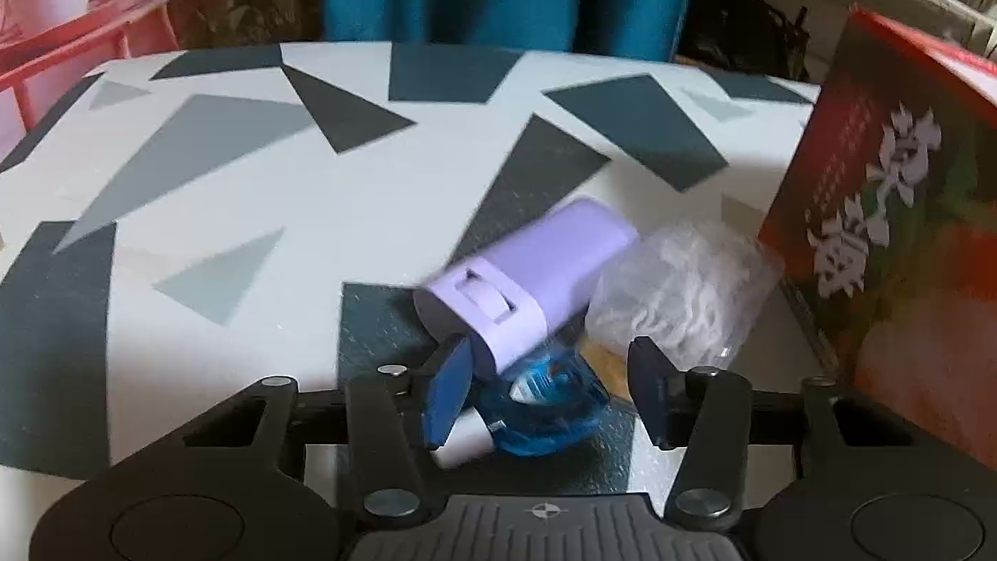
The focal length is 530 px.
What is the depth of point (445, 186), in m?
0.248
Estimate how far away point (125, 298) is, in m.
0.158
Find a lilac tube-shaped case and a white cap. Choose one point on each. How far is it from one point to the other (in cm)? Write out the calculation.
Lilac tube-shaped case: at (512, 294), depth ~ 16.9 cm
White cap: at (469, 441), depth ~ 14.4 cm
Difference in the image plane ~ 4.2 cm
Depth difference = 16.9 - 14.4 = 2.5 cm
Distance = sqrt(difference in the image plane**2 + depth difference**2) = sqrt(4.2**2 + 2.5**2) = 4.9 cm
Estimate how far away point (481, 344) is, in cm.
15.5
